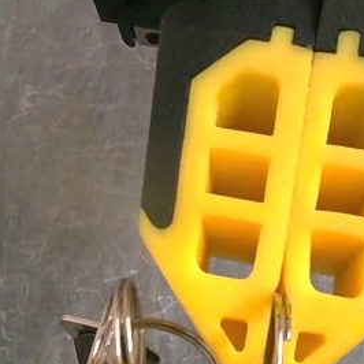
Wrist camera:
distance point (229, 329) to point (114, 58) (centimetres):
35
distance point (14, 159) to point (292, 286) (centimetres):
30
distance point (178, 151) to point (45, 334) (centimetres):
23
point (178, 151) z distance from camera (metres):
0.09
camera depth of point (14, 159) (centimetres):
36
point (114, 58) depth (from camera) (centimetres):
42
